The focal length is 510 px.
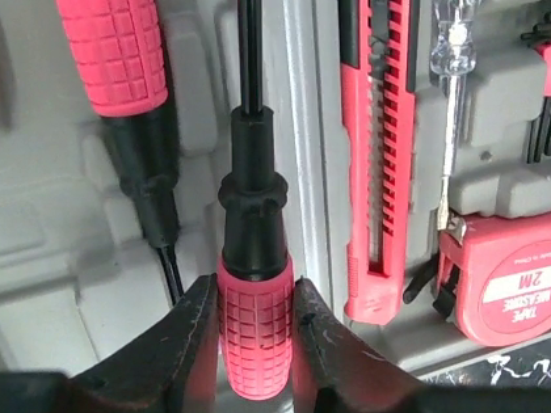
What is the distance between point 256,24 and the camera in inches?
3.86

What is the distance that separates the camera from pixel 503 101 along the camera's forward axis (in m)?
0.165

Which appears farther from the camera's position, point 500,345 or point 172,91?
point 500,345

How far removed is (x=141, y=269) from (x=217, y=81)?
61 millimetres

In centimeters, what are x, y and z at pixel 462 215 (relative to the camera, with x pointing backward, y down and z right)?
(-18.9, 0.3, 6.8)

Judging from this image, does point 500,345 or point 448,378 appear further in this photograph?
point 448,378

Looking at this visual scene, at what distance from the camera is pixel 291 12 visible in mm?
129

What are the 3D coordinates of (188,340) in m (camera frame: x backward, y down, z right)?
(-0.093, 0.025, -0.016)

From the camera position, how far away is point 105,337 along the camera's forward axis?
0.159 meters

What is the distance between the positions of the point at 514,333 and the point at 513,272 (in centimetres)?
3.3

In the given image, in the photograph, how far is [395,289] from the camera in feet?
0.626

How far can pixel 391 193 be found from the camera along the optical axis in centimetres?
17.2

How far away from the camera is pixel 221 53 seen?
12.9 centimetres

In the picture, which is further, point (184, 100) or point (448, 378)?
point (448, 378)

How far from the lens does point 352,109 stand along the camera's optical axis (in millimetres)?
150

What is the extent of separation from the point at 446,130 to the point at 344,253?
0.051 m

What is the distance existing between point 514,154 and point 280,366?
11.3cm
